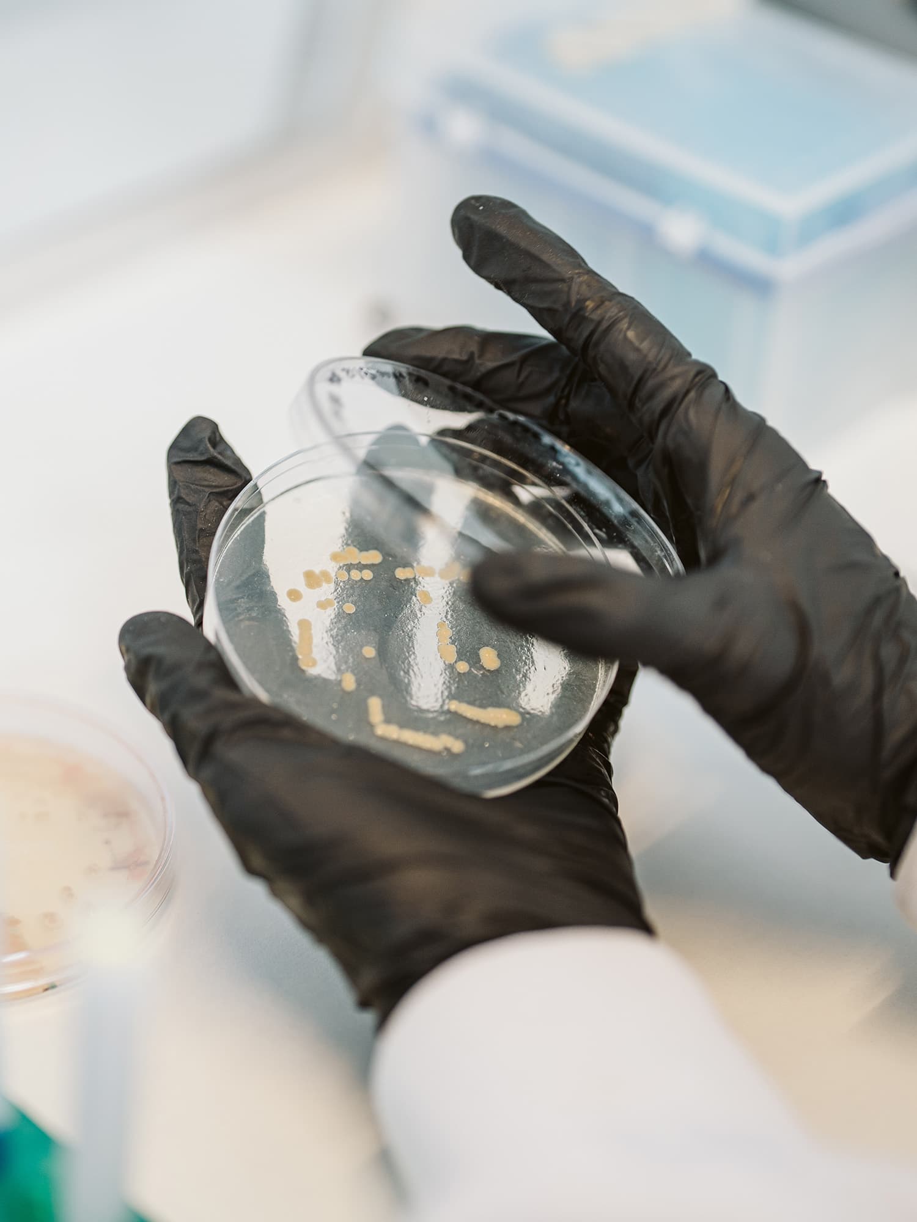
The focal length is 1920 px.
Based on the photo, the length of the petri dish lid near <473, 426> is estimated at 91mm.
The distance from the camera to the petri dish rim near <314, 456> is 423mm.
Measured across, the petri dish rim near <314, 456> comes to 87mm.
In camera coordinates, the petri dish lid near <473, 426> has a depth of 438mm.
